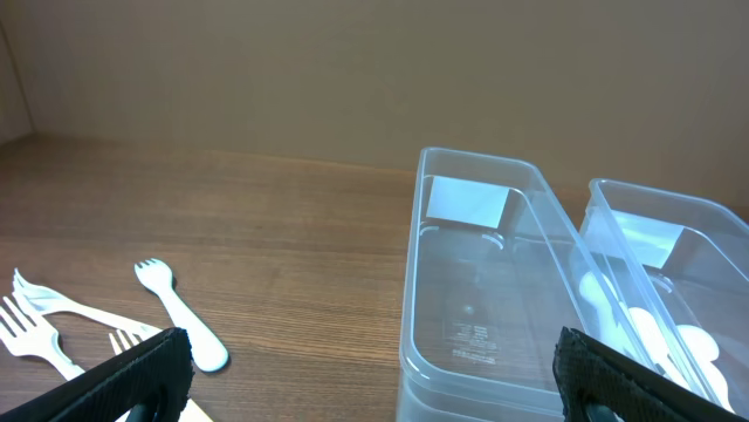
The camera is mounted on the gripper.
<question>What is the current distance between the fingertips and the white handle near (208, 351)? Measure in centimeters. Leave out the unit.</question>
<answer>23.4</answer>
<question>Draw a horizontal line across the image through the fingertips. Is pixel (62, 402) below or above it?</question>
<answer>below</answer>
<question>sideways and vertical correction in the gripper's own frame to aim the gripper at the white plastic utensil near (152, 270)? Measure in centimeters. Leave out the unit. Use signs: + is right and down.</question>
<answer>(-20.7, 13.1)</answer>
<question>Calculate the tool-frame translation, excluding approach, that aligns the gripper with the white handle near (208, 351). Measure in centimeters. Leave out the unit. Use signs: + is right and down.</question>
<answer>(-12.4, 14.5)</answer>
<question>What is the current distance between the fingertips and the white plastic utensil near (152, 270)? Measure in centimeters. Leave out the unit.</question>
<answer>32.9</answer>
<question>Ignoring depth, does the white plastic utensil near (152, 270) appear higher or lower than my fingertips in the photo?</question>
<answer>higher</answer>
